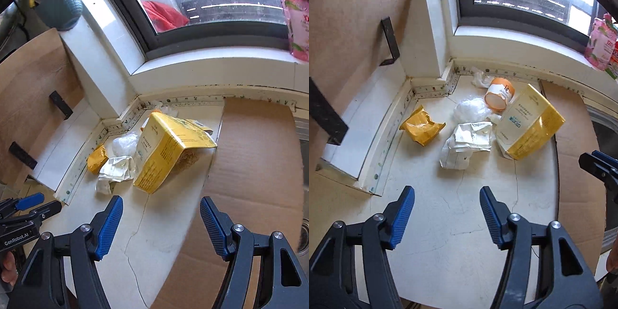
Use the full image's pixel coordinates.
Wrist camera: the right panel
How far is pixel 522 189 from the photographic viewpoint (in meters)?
0.235

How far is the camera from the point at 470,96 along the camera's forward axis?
33.1 cm

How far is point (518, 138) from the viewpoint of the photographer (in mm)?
231

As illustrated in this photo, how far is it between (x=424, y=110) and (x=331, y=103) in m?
0.230

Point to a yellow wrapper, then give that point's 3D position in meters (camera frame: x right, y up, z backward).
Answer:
(423, 127), at (-0.077, 0.052, -0.271)

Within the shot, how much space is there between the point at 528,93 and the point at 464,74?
22.6 cm

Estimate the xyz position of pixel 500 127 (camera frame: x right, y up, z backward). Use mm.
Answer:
(66, 47, -251)

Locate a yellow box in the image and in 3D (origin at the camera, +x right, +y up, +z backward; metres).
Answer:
[530, 126], at (0.110, 0.045, -0.220)

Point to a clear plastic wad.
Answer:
(470, 110)

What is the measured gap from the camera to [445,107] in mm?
318

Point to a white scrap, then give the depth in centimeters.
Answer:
(480, 77), 34.9 centimeters

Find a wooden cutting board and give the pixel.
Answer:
[316, 71]

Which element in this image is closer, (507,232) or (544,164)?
(507,232)

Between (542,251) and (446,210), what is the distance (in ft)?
0.586

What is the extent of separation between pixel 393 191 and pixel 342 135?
0.493ft

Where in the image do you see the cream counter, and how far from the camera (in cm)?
[442, 238], 20.2 cm

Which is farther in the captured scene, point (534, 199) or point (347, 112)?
point (534, 199)

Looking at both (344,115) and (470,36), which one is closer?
(344,115)

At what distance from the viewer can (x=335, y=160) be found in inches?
5.82

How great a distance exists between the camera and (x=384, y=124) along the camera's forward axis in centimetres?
25.4

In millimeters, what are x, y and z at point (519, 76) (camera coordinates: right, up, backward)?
(169, 225, -367)

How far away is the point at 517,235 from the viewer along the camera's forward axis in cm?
6.4

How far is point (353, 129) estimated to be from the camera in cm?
18.1
